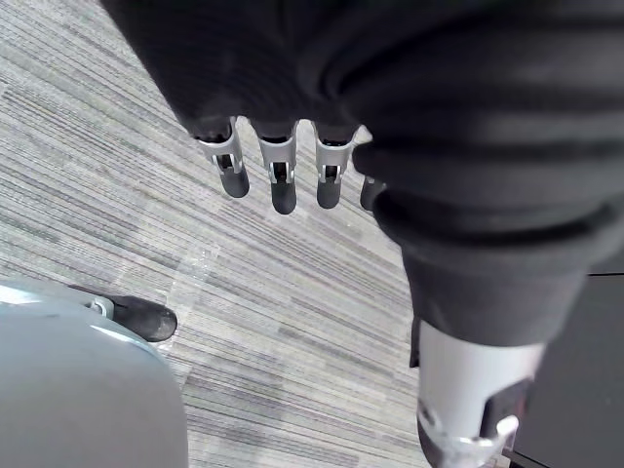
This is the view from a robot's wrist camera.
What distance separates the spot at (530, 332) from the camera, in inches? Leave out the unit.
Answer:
2.2
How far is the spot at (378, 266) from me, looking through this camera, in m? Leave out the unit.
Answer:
0.721
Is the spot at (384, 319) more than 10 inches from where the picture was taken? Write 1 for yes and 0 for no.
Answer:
1
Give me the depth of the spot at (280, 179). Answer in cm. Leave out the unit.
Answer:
16.8
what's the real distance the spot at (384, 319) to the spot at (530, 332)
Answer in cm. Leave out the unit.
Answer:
69.6
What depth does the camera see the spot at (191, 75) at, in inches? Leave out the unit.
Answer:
2.8
